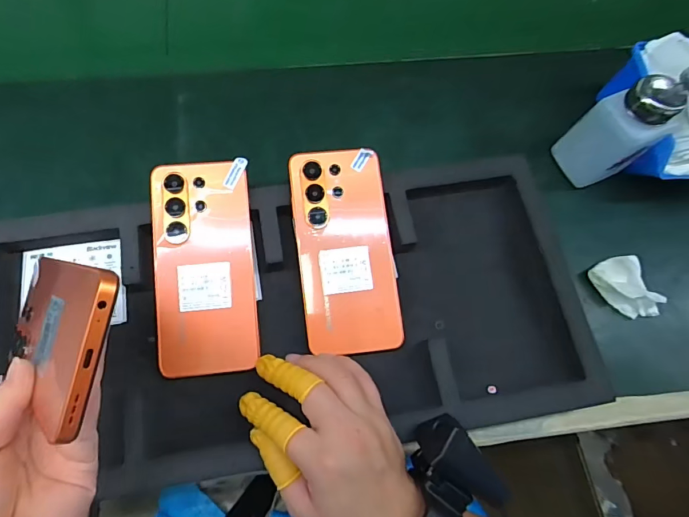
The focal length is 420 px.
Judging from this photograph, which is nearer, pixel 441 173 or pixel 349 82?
pixel 441 173

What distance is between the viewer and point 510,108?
485mm

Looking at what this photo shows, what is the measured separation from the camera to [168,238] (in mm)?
327

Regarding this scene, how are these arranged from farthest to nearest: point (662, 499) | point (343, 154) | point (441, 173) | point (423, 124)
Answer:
1. point (662, 499)
2. point (423, 124)
3. point (441, 173)
4. point (343, 154)

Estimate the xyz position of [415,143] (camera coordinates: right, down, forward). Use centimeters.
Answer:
(7.1, -11.7, 43.7)

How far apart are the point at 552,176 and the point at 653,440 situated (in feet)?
2.474

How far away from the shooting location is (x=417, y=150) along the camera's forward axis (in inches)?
16.96

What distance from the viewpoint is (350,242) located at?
1.162 feet

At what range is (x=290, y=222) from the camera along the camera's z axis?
1.161ft

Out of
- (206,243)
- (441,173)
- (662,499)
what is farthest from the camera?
(662,499)

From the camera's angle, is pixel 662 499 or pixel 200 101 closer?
pixel 200 101

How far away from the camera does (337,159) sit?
364 mm

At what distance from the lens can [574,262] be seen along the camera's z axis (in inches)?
17.39

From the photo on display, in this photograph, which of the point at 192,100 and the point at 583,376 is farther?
the point at 192,100

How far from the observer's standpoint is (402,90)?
1.526 ft

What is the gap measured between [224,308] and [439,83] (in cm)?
34.8

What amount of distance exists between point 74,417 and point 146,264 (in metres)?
0.175

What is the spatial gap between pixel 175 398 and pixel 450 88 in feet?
1.386

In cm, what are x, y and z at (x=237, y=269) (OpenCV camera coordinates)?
(-8.7, 0.9, 33.3)

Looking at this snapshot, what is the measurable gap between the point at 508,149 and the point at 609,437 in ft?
2.796

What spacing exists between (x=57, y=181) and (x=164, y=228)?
132 millimetres

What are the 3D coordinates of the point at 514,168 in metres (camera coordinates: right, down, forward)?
(0.159, -0.084, 0.412)

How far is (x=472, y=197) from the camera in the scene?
40.2 cm
